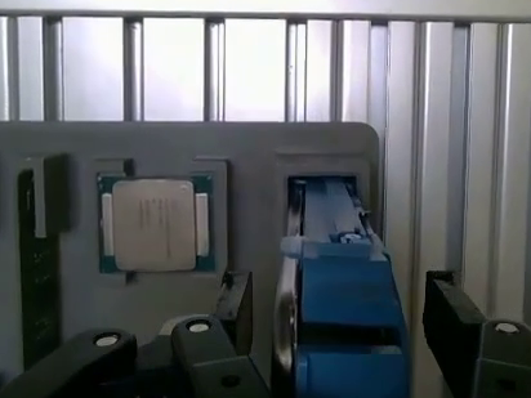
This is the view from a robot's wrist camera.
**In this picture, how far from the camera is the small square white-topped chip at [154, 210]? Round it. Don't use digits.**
nine inches

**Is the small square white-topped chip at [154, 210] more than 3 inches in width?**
no

